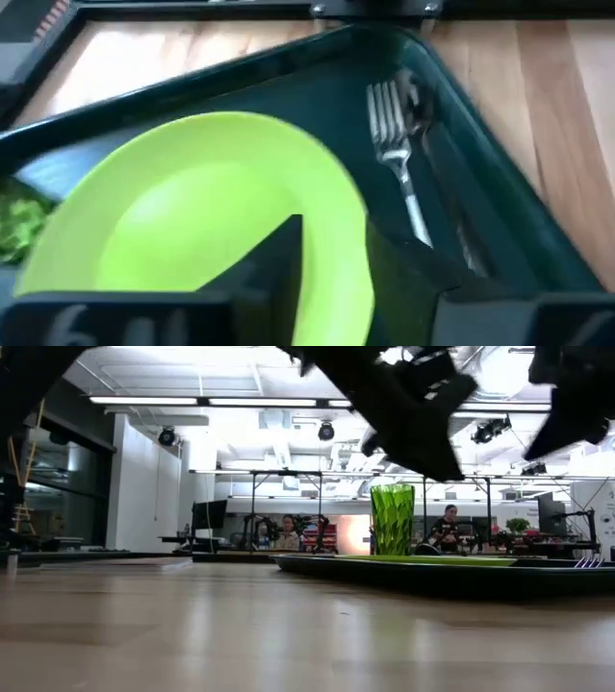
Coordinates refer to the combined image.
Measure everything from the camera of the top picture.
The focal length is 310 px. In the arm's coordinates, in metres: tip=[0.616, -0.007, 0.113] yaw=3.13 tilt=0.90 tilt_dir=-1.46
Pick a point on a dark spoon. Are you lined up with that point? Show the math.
Dark spoon: at (444, 182)
Going straight down, the gripper lands at: (348, 280)
Gap right in the image ≈ 0.072 m
Gap up in the image ≈ 0.070 m
Image right, in the arm's axes = (cos(yaw), sin(yaw)) = (cos(3.13), sin(3.13)) = (-1.000, 0.012)
Image up, in the arm's axes = (-sin(yaw), cos(yaw)) = (-0.012, -1.000)
Move = gap right × image right + gap up × image up = 0.072 × (-1.000, 0.012) + 0.070 × (-0.012, -1.000) = (-0.073, -0.069) m
Target = tip + move = (0.616, -0.007) + (-0.073, -0.069) = (0.543, -0.076) m
Length of the move = √((-0.073)² + (-0.069)²) = 0.100 m
Lined up (within 0.02 m)? 0.100 ≥ 0.02, so no
